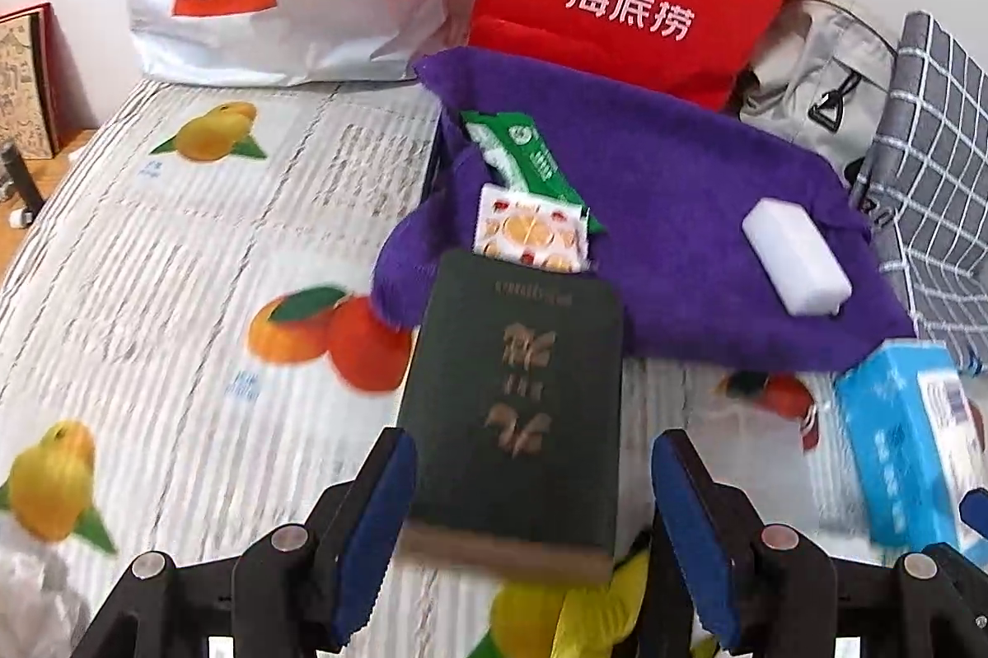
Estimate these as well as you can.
Prompt: What's the spatial distance between the white sponge located at (796, 265) and the dark green book located at (517, 406)?
Response: 22.6 cm

Prompt: For this photo, is the green packet or the yellow glove closer to the camera?
Response: The yellow glove

Prompt: how wide the dark green book is?
Response: 7.6 cm

Prompt: Work out which of the dark green book and the white sponge is closer to the camera.
Response: The dark green book

Prompt: What's nearer the camera in this picture, the purple towel or the blue tissue pack?
Response: The blue tissue pack

